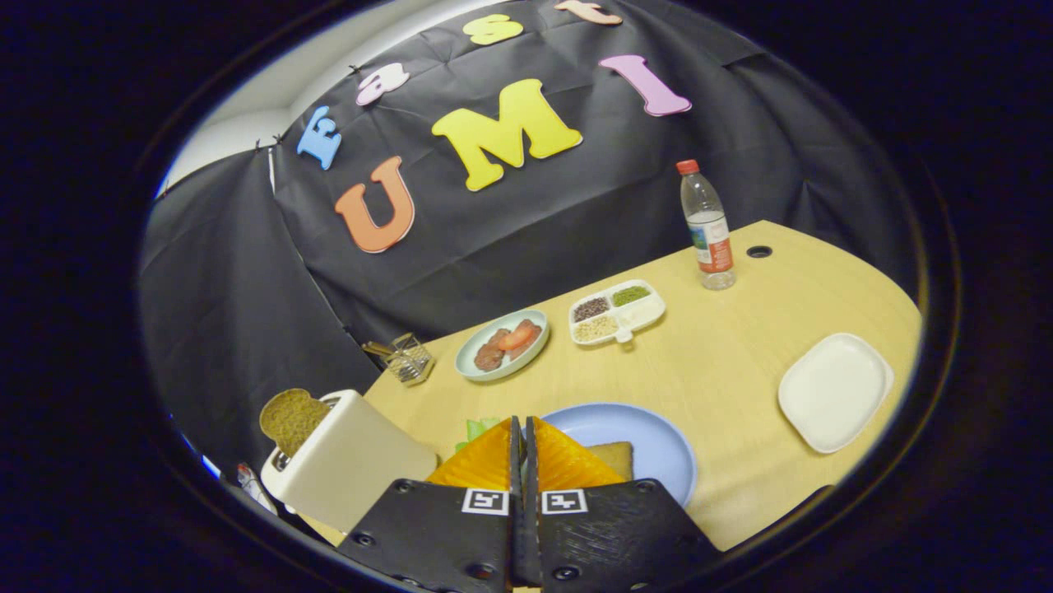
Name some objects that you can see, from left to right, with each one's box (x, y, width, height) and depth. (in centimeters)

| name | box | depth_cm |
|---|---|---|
| yellow foam letter | [432, 79, 150, 112] | 54.4 |
| red meat slice | [475, 329, 36, 42] | 48.4 |
| blue plate | [542, 403, 156, 104] | 17.2 |
| white divided tray | [568, 279, 98, 66] | 41.1 |
| bread slice | [587, 441, 46, 40] | 17.7 |
| plastic bottle | [676, 160, 59, 130] | 30.3 |

